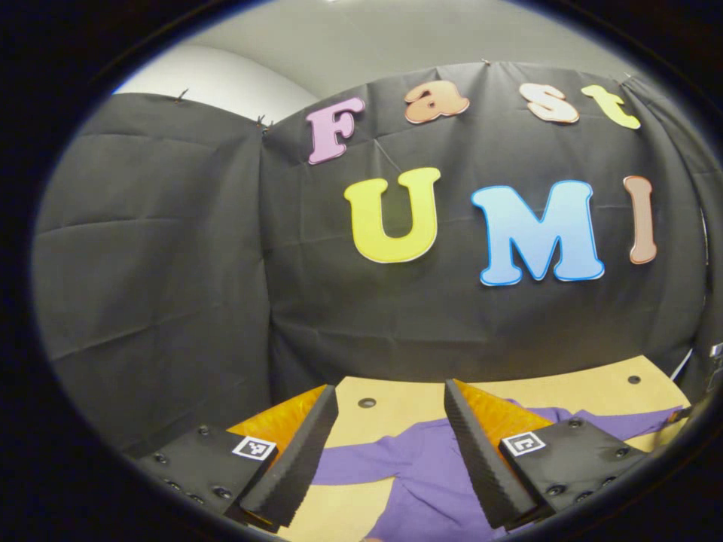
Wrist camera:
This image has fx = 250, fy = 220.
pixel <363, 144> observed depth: 35 in
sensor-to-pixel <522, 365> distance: 25 in
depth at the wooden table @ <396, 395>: 29 in
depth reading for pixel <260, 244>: 50 in
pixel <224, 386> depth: 34 in
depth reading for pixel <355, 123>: 36 in
